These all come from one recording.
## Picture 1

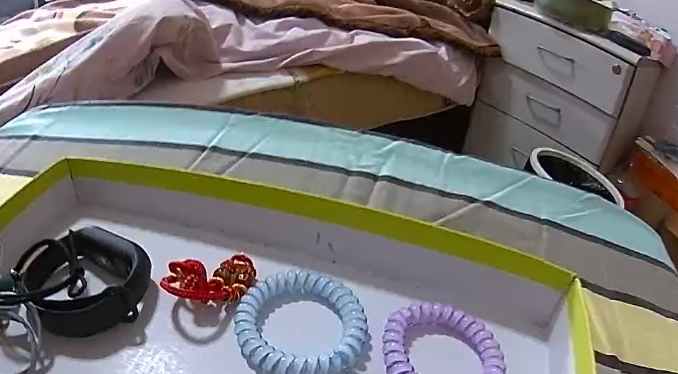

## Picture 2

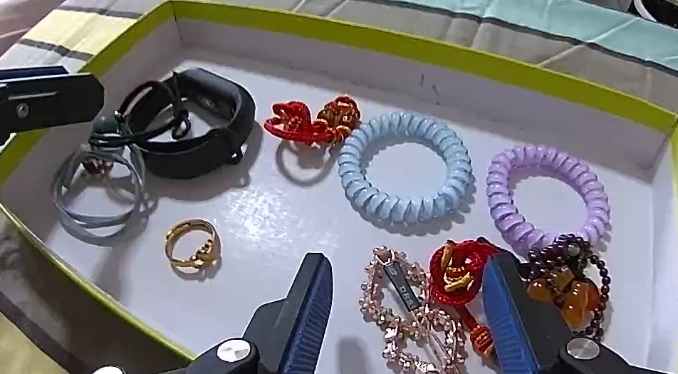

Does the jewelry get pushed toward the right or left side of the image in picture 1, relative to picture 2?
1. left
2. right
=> 1
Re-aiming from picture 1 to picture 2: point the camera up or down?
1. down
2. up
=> 1
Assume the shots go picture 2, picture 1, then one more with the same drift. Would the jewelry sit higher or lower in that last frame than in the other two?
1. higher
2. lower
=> 2
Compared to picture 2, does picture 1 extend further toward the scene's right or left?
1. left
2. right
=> 2
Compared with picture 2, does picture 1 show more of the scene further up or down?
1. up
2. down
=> 1
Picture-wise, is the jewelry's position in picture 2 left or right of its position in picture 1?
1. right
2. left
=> 1
